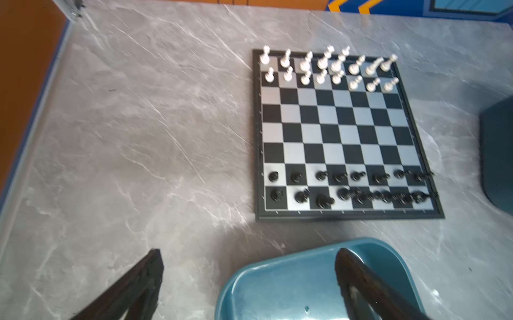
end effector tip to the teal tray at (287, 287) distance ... 22.1 cm
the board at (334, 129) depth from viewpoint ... 33.0 cm
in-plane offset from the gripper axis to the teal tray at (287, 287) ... right by 5.7 cm, then down by 19.2 cm
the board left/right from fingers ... right by 15.8 cm
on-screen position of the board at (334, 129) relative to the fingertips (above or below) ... above
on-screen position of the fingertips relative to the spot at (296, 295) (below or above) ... above
